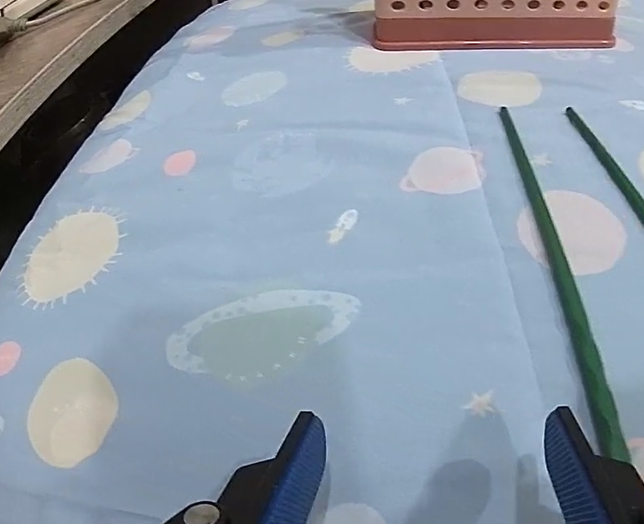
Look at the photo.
Query: Camera distance of the spot at 152,313, in m? Round it.
Result: 0.20
Query: Figure out whether the spot at 34,340 or the spot at 247,49 is nearer the camera.
Result: spot at 34,340
Query: What's the camera depth reading for the spot at 142,242, in m? Round it.
Result: 0.23
Query: what is distance of the spot at 269,190 to the camera
(Unit: m) Round it.
Result: 0.24
Query: So which is further, the spot at 329,517 or the spot at 247,96?
Result: spot at 247,96
